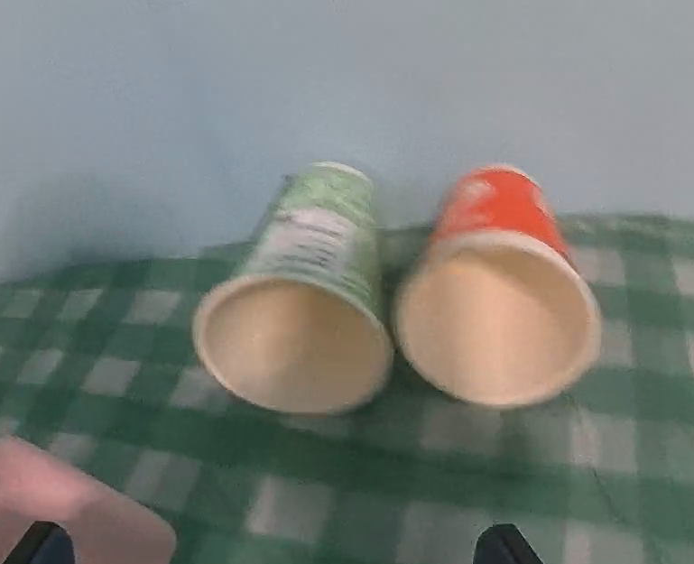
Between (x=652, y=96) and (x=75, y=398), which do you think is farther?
(x=75, y=398)

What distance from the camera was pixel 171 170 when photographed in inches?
13.88

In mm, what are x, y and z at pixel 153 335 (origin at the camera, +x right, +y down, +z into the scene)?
(-122, 32, 337)

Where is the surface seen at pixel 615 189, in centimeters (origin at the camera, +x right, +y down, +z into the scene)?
(16.5, -6.2, 31.5)

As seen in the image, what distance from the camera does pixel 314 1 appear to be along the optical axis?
266 millimetres

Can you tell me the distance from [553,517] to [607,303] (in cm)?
13.0

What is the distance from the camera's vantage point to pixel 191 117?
324 millimetres

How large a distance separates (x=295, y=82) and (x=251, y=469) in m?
0.209

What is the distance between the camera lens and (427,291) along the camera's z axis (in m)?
0.258

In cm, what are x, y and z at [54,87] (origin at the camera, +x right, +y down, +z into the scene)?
(-18.1, -13.4, 31.2)

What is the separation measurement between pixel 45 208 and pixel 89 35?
156 millimetres

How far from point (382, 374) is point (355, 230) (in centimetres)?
7.1

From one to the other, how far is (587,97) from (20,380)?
0.400 m

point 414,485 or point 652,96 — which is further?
point 652,96

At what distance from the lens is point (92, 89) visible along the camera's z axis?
1.023 ft

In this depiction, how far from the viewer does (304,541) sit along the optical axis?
0.220 meters

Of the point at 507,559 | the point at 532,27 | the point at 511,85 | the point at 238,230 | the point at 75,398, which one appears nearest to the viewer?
the point at 507,559

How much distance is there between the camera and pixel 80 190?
370 mm

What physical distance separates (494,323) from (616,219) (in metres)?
0.124

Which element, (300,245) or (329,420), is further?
(329,420)

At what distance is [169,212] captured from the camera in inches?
14.82

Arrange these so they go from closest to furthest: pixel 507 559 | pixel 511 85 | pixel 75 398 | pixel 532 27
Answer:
pixel 507 559 < pixel 532 27 < pixel 511 85 < pixel 75 398

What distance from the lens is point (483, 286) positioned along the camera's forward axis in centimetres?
30.1
